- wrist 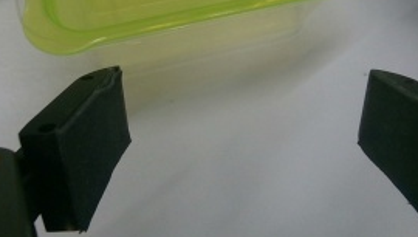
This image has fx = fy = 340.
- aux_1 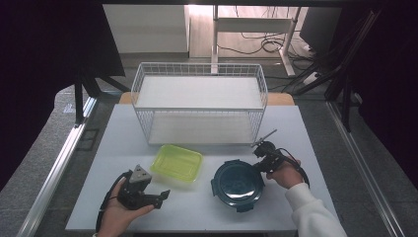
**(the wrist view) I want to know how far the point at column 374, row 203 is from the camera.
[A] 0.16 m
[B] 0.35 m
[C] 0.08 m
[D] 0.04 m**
[A] 0.16 m

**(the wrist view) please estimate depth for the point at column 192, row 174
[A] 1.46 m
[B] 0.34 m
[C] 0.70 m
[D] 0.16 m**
[D] 0.16 m

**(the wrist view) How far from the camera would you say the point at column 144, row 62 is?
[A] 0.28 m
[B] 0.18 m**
[B] 0.18 m

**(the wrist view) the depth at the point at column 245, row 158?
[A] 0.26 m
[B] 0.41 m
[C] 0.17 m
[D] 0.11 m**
[C] 0.17 m

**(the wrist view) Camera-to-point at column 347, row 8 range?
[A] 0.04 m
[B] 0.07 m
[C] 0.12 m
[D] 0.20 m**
[D] 0.20 m

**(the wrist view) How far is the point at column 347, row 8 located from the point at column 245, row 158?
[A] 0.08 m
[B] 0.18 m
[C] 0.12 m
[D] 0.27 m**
[C] 0.12 m

